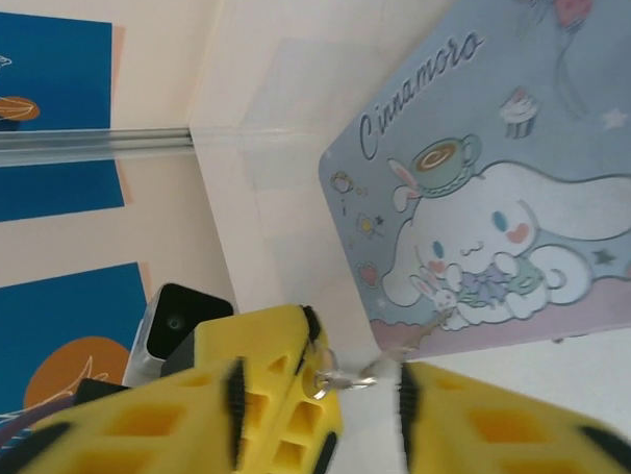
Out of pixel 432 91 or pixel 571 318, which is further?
pixel 432 91

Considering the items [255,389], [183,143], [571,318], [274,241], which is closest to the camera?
[255,389]

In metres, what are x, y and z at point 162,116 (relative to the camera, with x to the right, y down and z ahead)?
(-0.287, -0.228, 0.764)

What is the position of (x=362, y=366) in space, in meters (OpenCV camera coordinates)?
(0.045, 0.123, 0.389)

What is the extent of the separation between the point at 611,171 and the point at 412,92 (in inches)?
3.43

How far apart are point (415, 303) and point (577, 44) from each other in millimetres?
125

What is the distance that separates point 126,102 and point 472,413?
0.768 metres

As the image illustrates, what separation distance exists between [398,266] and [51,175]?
72.5 centimetres

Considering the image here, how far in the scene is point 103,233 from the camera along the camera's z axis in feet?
2.343

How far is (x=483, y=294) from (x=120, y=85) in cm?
68.1

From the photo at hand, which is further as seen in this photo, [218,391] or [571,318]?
[571,318]

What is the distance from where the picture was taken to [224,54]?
562 mm

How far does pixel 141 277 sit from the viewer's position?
715 mm

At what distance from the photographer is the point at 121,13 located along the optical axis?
534 mm

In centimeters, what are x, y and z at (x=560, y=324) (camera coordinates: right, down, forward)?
(8.5, 3.0, 14.1)

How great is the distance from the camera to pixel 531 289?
5.82 inches

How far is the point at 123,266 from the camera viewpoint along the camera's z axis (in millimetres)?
710

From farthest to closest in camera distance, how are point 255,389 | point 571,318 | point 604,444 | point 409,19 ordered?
1. point 409,19
2. point 571,318
3. point 255,389
4. point 604,444

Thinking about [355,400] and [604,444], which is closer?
[604,444]

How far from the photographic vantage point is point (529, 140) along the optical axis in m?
0.138

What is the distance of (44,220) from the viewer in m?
0.682

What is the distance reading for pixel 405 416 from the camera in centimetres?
9.1

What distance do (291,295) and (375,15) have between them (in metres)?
0.319
